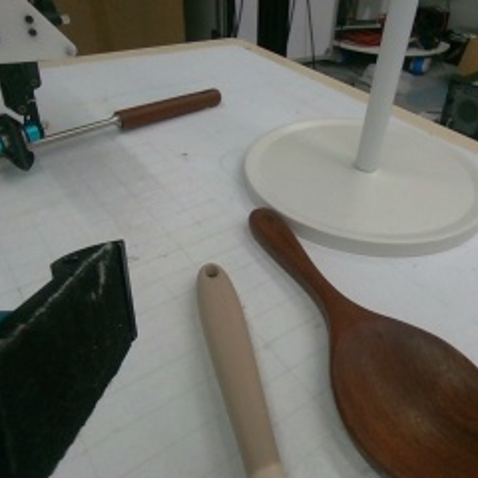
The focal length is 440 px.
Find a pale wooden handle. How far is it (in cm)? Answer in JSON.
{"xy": [238, 367], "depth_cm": 20.2}
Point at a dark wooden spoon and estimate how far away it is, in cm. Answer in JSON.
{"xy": [407, 389], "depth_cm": 19.9}
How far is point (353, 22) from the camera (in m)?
2.759
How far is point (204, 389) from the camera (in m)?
0.208
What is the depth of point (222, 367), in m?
0.205
